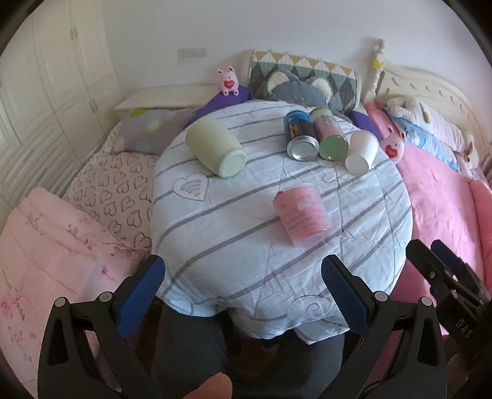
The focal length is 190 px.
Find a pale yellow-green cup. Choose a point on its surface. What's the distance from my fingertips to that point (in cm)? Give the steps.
Where the fingertips would meet: at (242, 251), depth: about 13.1 cm
Pale yellow-green cup: at (217, 149), depth: about 28.8 cm
Forward = object depth - fingertip depth = 28.8 - 13.1 = 15.7 cm
Right of the fingertips: about -3.8 cm
Down from the fingertips: about -11.8 cm
Straight-line distance = sqrt(forward^2 + right^2 + down^2) = sqrt(15.7^2 + (-3.8)^2 + (-11.8)^2) = 20.0 cm
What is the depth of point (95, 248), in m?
0.487
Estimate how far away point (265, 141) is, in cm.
39.4
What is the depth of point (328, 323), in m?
0.276
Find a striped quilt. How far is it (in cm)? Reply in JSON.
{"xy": [223, 243], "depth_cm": 25.1}
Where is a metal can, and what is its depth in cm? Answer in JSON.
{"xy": [303, 147], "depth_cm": 33.0}
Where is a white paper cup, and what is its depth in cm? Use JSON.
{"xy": [363, 149], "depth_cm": 30.6}
